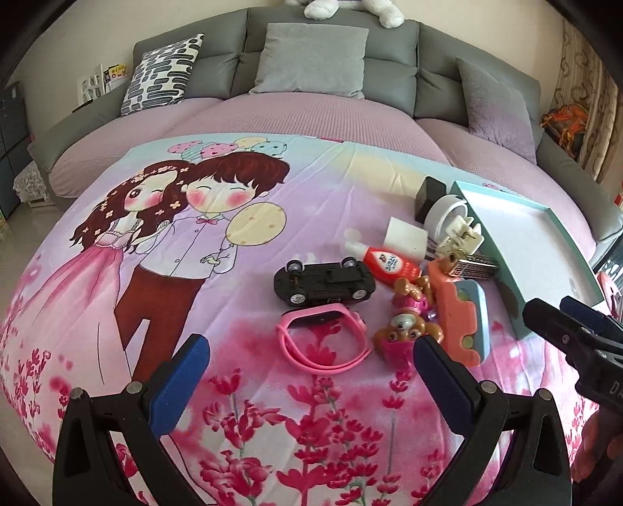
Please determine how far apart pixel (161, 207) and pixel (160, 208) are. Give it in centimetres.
About 0.3 centimetres.
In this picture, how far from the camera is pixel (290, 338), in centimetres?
About 15.4 centimetres.
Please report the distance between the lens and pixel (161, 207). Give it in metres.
About 0.248 metres.
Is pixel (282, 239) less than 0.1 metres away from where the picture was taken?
No.
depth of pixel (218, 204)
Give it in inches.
About 10.1 inches.
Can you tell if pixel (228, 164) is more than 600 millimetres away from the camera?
No.
